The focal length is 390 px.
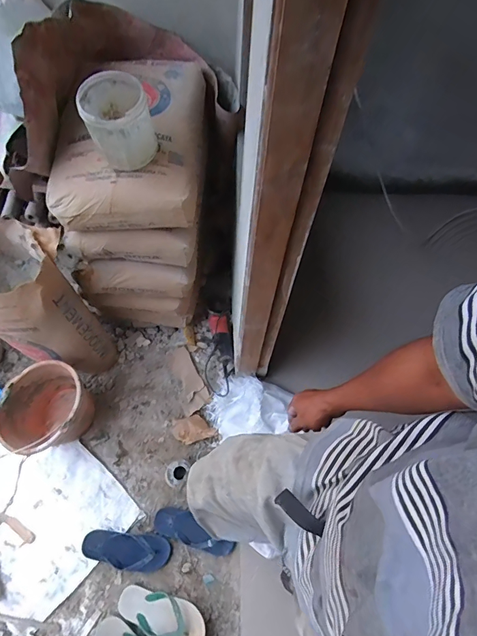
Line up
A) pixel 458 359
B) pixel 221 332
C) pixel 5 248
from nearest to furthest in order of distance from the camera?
pixel 458 359, pixel 5 248, pixel 221 332

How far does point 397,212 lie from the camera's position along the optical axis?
1679 millimetres

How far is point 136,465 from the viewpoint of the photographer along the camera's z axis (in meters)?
1.288

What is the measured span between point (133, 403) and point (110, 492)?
0.965ft

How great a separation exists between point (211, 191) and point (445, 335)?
46.49 inches

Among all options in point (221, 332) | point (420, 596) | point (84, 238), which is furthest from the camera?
point (221, 332)

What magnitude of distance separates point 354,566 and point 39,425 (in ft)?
3.919

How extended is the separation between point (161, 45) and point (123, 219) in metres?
0.642

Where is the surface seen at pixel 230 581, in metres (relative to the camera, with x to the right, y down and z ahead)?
(-0.023, 0.780, 1.164)

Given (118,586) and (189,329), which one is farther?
(189,329)

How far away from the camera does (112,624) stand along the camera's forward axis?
1.091m

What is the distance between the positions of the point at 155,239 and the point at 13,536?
1.008 metres

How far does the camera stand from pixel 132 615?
1091 mm

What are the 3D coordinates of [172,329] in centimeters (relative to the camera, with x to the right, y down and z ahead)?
(-25.0, 4.5, 149.5)

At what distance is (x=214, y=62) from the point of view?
1.224 meters

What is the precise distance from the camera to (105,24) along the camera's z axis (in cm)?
113.1

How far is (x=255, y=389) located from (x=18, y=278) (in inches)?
32.68

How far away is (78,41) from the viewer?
1150 millimetres

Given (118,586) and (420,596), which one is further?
(118,586)

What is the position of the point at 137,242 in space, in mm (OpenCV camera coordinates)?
(-272, -205, 1059)

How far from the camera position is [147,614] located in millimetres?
1083

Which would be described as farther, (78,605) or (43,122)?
(78,605)

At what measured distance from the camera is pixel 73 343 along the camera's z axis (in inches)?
48.49
